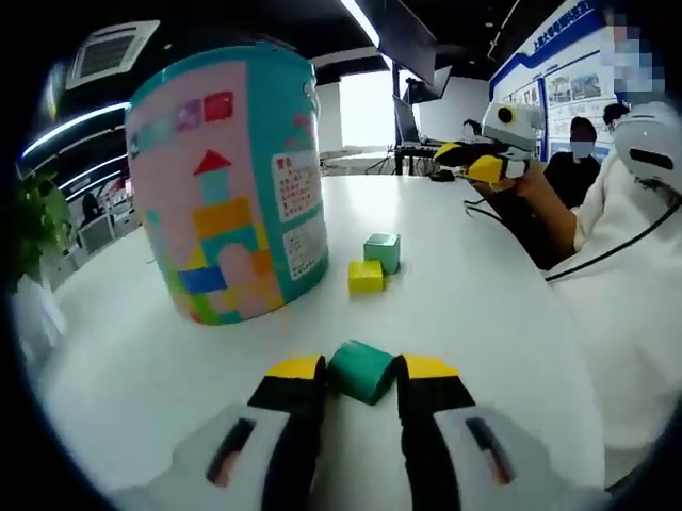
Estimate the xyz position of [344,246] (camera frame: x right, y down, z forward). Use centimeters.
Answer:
(-1.3, -1.5, 27.3)

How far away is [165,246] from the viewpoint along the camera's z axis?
0.394ft

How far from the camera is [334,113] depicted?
13.531ft

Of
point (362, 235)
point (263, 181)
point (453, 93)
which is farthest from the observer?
point (453, 93)

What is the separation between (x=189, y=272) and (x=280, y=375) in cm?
10.9

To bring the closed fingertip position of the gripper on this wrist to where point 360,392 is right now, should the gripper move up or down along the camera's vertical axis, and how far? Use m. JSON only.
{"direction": "down", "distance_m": 0.019}

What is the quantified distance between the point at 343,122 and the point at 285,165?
4967 mm

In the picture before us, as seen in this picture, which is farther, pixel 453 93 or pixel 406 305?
pixel 453 93

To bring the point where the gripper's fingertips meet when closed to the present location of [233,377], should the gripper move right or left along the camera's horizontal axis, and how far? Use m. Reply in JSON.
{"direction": "left", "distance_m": 0.076}

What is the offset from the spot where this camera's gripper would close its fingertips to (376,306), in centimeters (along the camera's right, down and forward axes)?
(1.9, -1.3, 5.0)

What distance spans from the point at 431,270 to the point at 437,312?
0.061 metres

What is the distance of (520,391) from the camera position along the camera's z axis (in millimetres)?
88

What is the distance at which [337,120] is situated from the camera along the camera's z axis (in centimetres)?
419.3

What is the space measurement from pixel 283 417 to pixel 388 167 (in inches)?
89.78

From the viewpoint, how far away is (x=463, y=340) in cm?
13.4

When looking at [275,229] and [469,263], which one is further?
[469,263]

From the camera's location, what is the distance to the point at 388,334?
0.147m

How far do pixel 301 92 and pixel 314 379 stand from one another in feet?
0.606

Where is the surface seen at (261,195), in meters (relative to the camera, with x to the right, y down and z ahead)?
(-0.062, -0.042, 0.135)

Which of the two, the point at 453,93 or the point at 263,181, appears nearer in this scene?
the point at 263,181

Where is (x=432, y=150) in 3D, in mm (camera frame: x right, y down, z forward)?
(313, -443, 805)

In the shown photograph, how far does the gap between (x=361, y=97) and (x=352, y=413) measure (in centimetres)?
511.3

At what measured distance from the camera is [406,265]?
0.738ft

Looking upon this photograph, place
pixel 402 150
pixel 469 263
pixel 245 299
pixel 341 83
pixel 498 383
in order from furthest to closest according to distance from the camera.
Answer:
pixel 341 83 → pixel 402 150 → pixel 469 263 → pixel 245 299 → pixel 498 383

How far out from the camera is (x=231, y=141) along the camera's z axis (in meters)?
0.108

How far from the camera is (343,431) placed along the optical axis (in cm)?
8.8

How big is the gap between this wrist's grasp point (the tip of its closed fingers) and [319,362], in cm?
2.8
